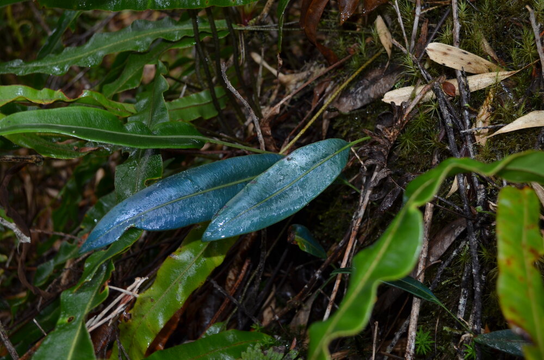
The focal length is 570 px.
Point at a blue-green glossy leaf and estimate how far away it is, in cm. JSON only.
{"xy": [180, 198], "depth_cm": 32.7}
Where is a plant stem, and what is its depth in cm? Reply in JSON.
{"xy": [329, 101], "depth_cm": 39.7}
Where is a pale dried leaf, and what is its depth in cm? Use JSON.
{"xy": [471, 80], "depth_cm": 35.1}
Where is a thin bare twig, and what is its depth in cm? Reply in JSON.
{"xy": [352, 236], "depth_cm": 35.2}
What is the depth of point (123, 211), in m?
0.318
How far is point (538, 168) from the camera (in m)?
0.242
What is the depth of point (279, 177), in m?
0.328
